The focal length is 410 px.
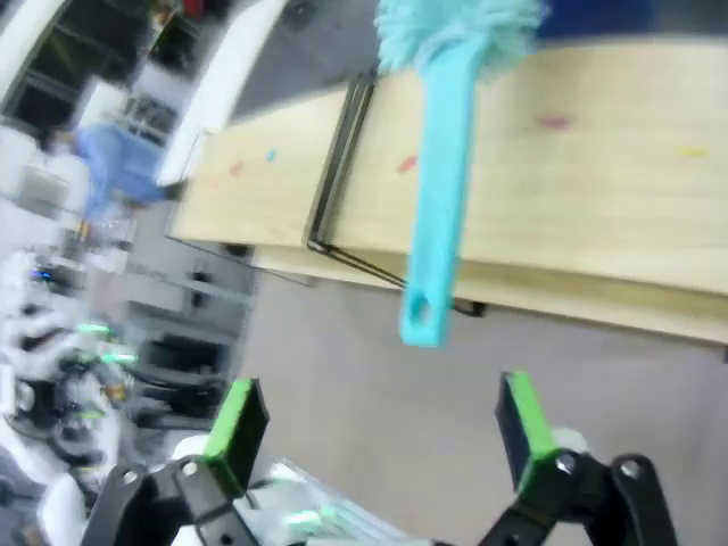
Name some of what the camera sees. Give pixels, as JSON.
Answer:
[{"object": "duster", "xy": [441, 193]}]

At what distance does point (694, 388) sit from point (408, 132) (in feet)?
1.577

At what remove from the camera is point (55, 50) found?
3.884 m

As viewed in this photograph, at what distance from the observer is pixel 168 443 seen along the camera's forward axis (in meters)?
2.163

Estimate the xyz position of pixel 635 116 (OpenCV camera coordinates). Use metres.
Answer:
(0.192, -0.116, 0.229)

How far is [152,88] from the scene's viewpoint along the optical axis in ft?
12.486

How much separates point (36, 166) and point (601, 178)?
6286 millimetres

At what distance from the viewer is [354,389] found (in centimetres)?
77.1

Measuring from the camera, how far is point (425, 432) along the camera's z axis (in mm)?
651

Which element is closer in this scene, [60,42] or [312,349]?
[312,349]

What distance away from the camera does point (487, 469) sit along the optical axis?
56.6 cm

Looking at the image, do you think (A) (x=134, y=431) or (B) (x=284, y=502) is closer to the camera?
(B) (x=284, y=502)

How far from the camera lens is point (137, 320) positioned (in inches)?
81.36

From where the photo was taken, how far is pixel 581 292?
0.396m

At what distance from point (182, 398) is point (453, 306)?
2105mm

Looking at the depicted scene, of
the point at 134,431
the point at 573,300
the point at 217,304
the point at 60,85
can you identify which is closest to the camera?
the point at 573,300

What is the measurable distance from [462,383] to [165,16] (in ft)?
20.252

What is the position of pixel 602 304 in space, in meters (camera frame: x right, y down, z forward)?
(0.249, 0.024, 0.379)
